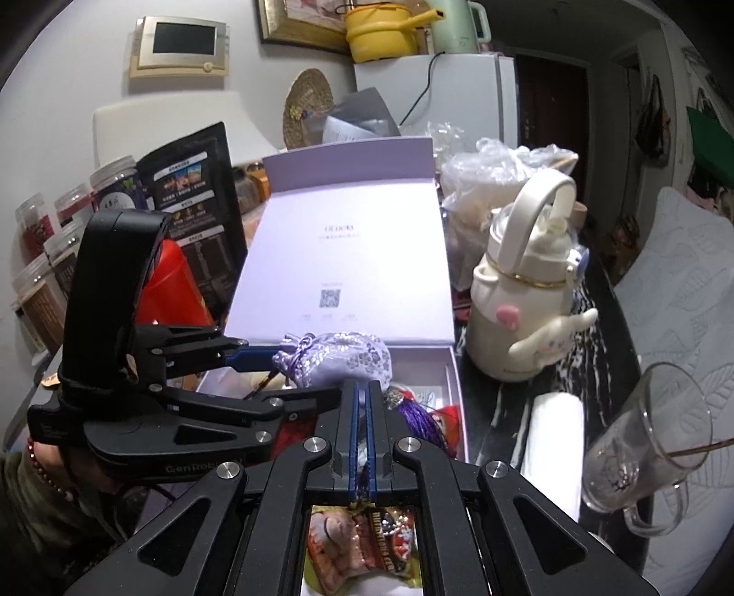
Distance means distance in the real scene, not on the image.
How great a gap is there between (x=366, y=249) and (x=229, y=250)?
0.192 metres

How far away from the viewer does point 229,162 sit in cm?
28.9

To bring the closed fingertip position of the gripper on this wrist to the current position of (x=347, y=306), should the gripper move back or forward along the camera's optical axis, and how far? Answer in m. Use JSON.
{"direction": "forward", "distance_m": 0.129}

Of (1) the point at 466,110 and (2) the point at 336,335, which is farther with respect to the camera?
(1) the point at 466,110

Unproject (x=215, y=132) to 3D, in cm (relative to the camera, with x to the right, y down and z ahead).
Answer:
(-18.3, -22.7, 26.8)

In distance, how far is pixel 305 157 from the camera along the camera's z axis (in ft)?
1.052

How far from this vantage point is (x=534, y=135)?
7.775ft

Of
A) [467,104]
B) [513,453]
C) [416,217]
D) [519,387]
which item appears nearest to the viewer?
[513,453]

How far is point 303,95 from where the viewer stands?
1.475 feet

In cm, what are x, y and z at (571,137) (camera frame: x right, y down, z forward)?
(244.9, -203.8, 211.2)

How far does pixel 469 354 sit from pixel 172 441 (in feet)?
0.852

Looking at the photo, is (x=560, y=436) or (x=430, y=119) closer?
(x=560, y=436)

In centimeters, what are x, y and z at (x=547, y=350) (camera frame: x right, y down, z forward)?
(14.8, 3.0, 18.7)

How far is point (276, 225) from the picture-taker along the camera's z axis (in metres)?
0.324

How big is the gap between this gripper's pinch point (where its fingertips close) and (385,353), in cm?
6.0

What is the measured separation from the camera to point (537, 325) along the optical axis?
187 mm

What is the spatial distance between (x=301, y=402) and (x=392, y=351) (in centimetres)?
11.0

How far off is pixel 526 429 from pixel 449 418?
0.102 meters

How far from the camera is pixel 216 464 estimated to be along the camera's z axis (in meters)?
0.088

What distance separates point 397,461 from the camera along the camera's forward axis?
0.248 ft

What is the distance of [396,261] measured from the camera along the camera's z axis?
0.271 m

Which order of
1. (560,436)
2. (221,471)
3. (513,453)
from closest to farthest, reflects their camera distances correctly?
(221,471) < (560,436) < (513,453)

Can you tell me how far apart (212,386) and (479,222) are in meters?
0.337

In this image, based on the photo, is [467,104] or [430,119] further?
[430,119]

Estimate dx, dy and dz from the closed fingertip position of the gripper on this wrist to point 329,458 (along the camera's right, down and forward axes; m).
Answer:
(-0.010, 0.007, -0.054)

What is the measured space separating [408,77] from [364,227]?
72.0 centimetres

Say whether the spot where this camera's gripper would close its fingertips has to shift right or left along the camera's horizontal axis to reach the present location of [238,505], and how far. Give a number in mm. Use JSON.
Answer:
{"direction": "left", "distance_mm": 33}
